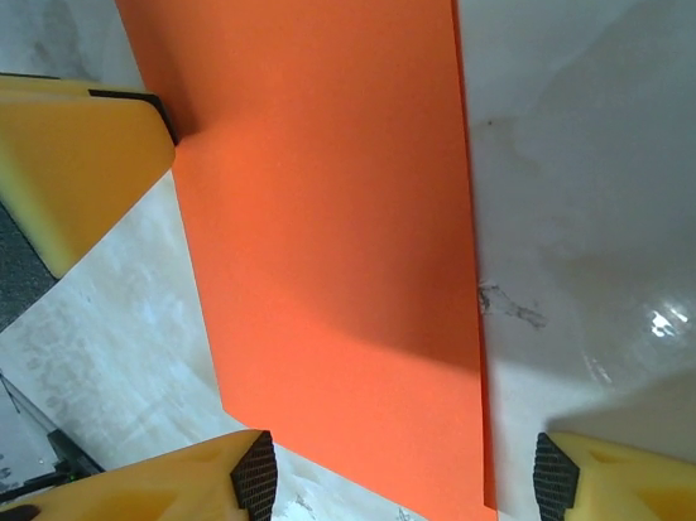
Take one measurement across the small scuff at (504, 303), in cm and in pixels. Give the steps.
Physical span ≈ 1.1 cm
Edges: (479, 296), (539, 313)
Span in the image = √((539 - 479)² + (313 - 296)²) = 62 px
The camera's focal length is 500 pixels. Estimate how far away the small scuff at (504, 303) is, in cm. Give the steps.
Distance from the camera = focal length × physical span / span in the image = 500 × 1.1 / 62 = 8.9 cm
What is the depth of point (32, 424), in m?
0.579
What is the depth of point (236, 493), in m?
0.076
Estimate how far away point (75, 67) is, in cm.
15.5
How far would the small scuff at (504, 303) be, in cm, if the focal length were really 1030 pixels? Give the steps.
Distance from the camera = focal length × physical span / span in the image = 1030 × 1.1 / 62 = 18.3 cm
